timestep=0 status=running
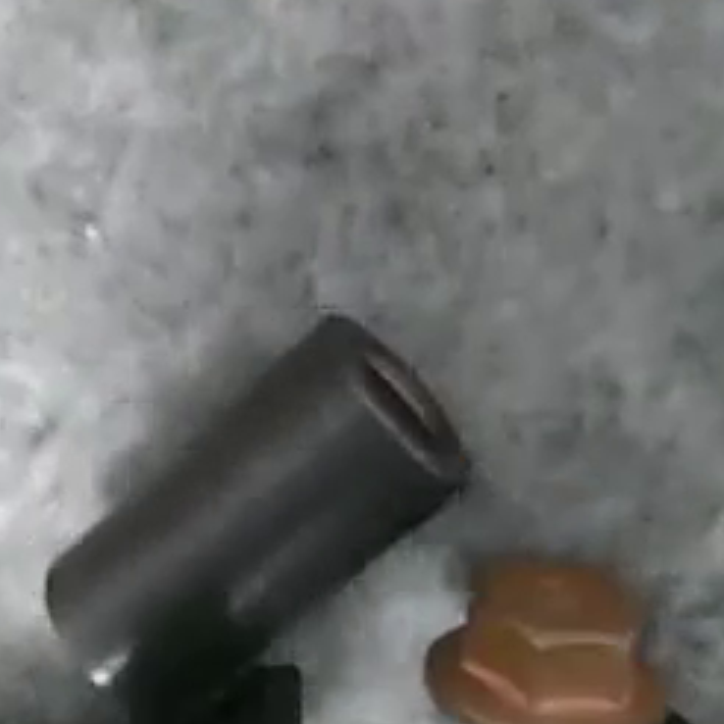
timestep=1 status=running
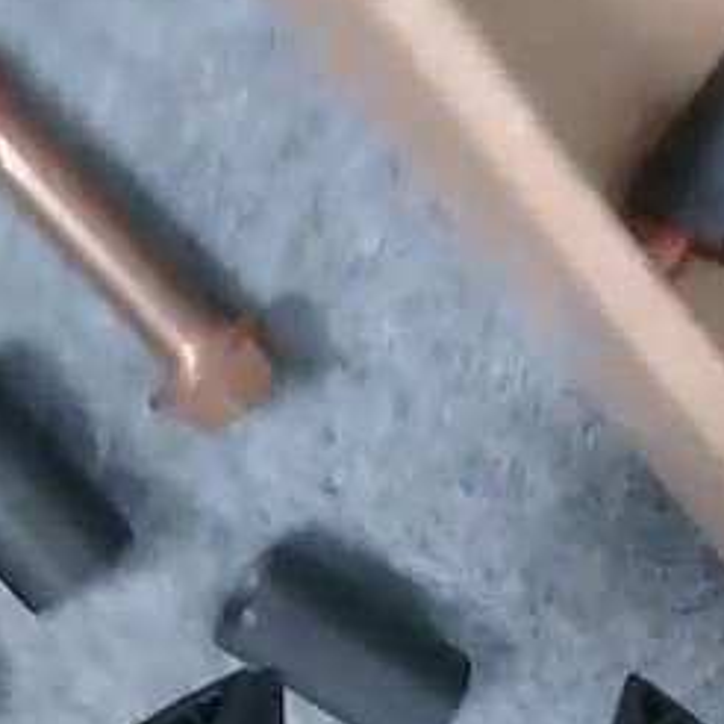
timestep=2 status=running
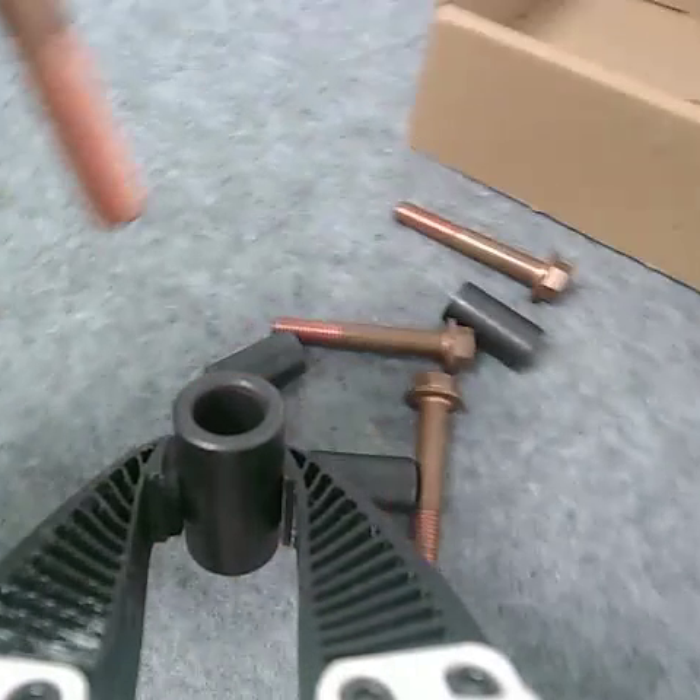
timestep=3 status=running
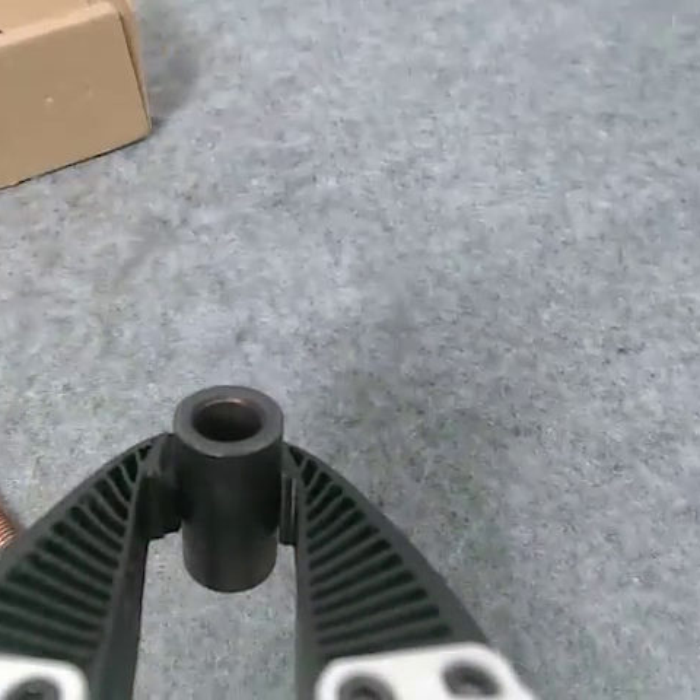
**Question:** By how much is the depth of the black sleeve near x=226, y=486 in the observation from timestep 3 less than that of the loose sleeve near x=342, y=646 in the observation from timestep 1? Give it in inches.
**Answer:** 2.9

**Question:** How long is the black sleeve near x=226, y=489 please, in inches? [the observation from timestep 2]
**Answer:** 1.6

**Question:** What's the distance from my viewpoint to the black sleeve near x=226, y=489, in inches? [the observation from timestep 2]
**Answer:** 4.5

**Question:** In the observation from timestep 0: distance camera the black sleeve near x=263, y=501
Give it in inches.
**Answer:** 4.2

